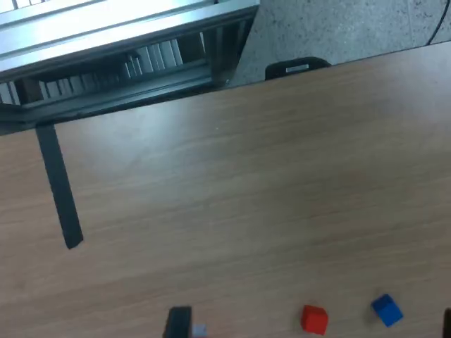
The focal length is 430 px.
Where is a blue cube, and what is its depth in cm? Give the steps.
Location: (384, 305)
Edges: (379, 316), (395, 304)
Size in pixels = √((395 − 379)² + (316 − 304)²) = 20 px
Actual size ≈ 2.6 cm
Distance from the camera = focal length × actual size / size in pixels = 430 × 2.6 / 20 = 55.9 cm
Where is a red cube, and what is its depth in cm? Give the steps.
Location: (313, 320)
Edges: (302, 317), (327, 322)
Size in pixels = √((327 − 302)² + (322 − 317)²) = 25 px
Actual size ≈ 3.1 cm
Distance from the camera = focal length × actual size / size in pixels = 430 × 3.1 / 25 = 53.3 cm
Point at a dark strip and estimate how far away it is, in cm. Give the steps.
Location: (52, 155)
Edges: (44, 126), (75, 246)
Size in pixels = √((75 − 44)² + (246 − 126)²) = 124 px
Actual size ≈ 15.7 cm
Distance from the camera = focal length × actual size / size in pixels = 430 × 15.7 / 124 = 54.4 cm
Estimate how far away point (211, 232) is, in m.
0.56
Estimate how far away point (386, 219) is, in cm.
56.0
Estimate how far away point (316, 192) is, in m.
0.55
